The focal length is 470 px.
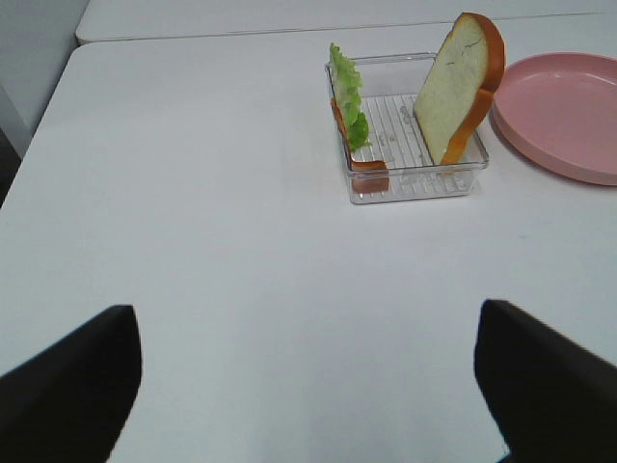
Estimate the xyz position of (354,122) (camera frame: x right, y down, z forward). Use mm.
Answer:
(48, -89, 483)

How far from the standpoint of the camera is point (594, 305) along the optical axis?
393 mm

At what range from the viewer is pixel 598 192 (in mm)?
474

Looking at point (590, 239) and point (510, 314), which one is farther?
point (590, 239)

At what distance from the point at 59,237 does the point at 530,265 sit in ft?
1.40

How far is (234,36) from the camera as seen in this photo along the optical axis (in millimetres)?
676

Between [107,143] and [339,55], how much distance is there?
272mm

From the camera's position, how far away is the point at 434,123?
50.0 cm

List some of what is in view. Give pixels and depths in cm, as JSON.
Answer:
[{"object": "lettuce", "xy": [349, 92], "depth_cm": 47.5}]

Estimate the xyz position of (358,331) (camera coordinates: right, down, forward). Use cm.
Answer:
(4.1, 9.7, 38.0)

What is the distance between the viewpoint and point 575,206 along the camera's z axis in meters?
0.46

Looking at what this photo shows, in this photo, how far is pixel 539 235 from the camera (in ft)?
1.44

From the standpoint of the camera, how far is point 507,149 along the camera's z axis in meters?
0.52

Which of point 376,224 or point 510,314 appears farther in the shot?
point 376,224

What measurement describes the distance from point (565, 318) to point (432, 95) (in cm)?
25.4

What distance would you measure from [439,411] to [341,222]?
0.18 meters

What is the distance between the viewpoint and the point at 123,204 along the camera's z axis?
0.47 m

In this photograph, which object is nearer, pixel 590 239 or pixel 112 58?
pixel 590 239
